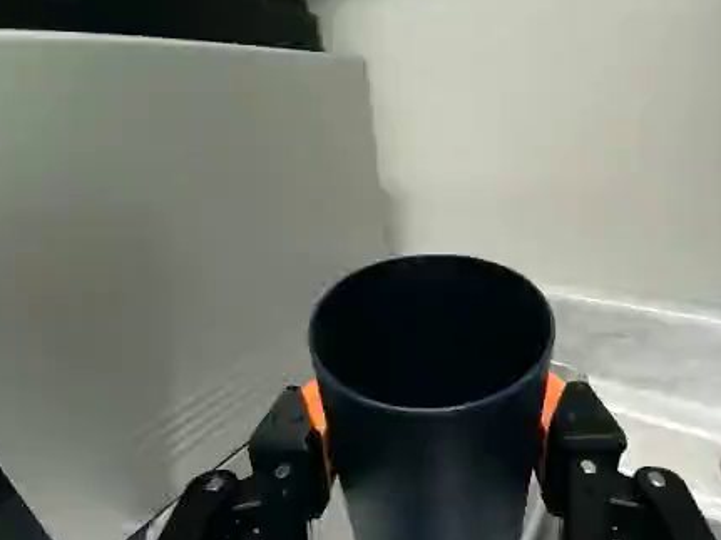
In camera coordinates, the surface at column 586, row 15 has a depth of 32.6 cm.
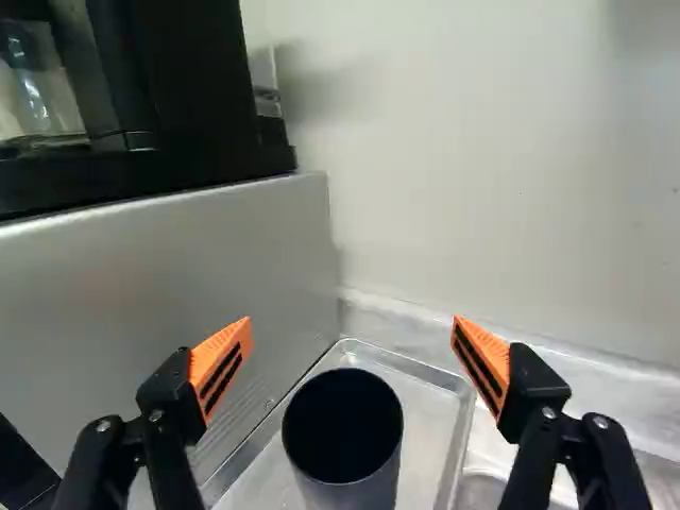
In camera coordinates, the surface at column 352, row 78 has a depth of 36.2 cm.
